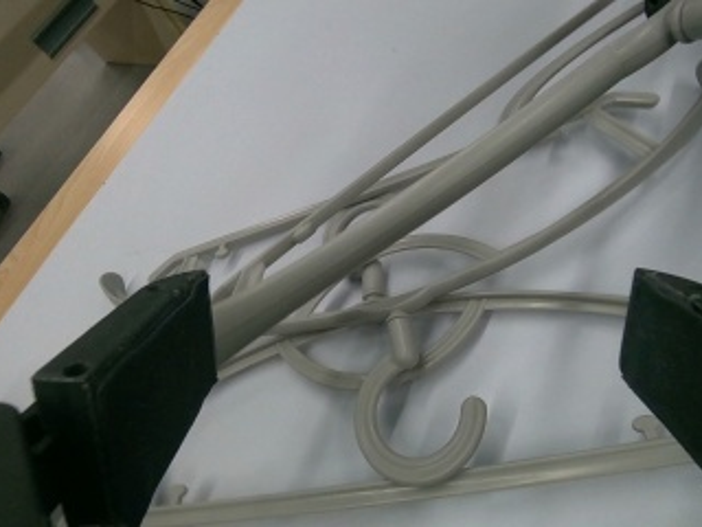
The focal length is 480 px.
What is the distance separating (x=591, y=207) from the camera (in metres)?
0.248

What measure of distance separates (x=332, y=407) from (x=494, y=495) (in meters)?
0.093

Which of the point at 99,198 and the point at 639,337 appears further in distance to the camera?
the point at 99,198

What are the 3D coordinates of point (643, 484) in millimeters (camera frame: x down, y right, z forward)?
(93, 123, 194)

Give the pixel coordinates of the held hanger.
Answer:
(431,185)

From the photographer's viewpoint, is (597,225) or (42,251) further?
(42,251)

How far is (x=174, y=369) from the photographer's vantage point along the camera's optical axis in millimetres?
79

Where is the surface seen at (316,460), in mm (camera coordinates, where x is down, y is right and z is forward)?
(103, -18, 250)

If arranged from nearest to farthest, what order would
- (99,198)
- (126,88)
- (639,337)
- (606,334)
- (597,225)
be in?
(639,337) → (606,334) → (597,225) → (99,198) → (126,88)

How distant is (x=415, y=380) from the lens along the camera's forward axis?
251 millimetres

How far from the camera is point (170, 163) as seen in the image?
423 mm

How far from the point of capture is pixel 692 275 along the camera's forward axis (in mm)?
225

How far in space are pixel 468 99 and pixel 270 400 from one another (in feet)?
0.769

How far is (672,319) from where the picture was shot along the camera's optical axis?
3.12 inches

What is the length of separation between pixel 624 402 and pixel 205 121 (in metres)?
0.390

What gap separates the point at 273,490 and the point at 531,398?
141mm

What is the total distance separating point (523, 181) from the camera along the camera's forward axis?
11.27 inches

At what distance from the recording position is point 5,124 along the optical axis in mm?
1268
